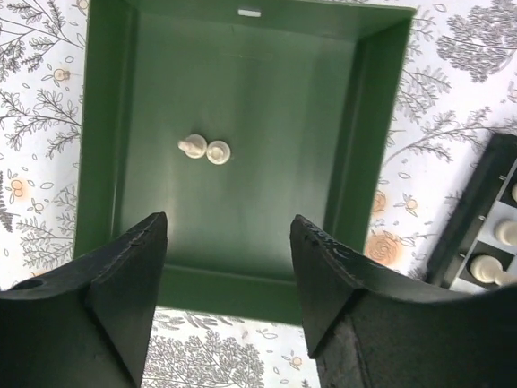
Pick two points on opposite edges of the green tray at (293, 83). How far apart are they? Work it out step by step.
True size ≈ 18.4 cm
Opposite edges: (82, 129), (378, 170)
Size in pixels = √((378 - 82)² + (170 - 129)²) = 299 px
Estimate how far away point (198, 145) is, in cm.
25.9
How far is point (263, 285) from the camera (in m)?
0.270
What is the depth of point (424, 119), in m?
0.261
